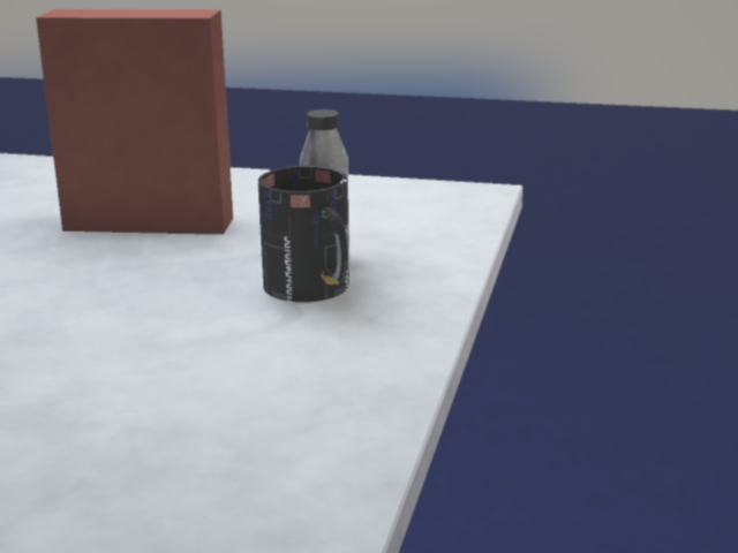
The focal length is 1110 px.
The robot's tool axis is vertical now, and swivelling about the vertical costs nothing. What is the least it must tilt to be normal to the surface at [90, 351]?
about 0°
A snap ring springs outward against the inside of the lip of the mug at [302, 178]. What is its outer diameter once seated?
about 75 mm
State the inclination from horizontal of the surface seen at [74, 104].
about 90°
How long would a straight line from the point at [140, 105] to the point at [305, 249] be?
about 273 mm
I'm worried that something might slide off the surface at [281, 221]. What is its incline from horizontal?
about 90°
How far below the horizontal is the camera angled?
about 22°
